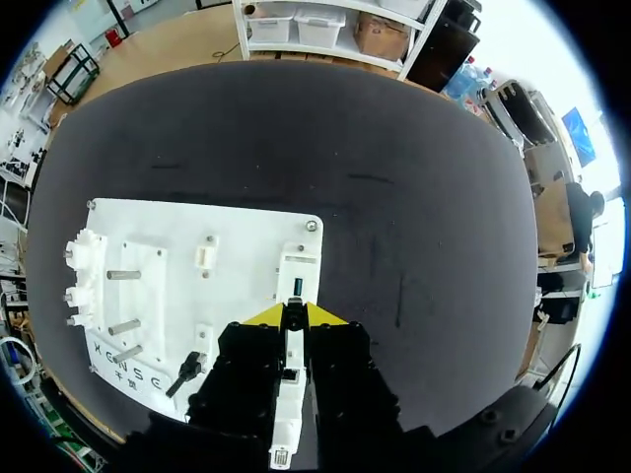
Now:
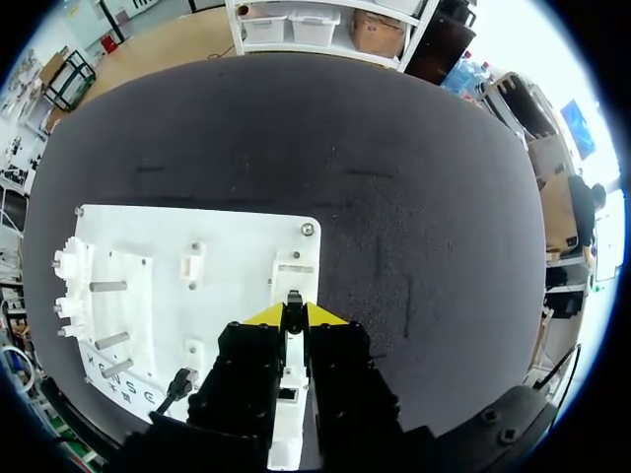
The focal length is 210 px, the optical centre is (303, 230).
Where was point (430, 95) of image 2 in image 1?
[430, 103]
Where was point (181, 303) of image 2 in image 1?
[194, 290]
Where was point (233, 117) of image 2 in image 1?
[244, 121]
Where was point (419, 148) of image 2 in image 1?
[416, 154]
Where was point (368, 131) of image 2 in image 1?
[369, 138]
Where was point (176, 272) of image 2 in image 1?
[191, 262]
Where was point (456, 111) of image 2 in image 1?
[455, 119]
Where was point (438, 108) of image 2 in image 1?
[437, 116]
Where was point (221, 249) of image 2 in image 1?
[233, 242]
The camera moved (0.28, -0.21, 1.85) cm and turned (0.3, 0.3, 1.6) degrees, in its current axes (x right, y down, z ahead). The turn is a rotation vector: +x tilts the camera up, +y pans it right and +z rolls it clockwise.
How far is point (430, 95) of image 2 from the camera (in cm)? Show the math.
Match in image 1: (430, 103)
Lens distortion: too large to triangulate
Depth ~ 20.2 cm
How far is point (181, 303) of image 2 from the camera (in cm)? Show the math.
Match in image 1: (194, 290)
Lens distortion: too large to triangulate
Depth ~ 13.9 cm
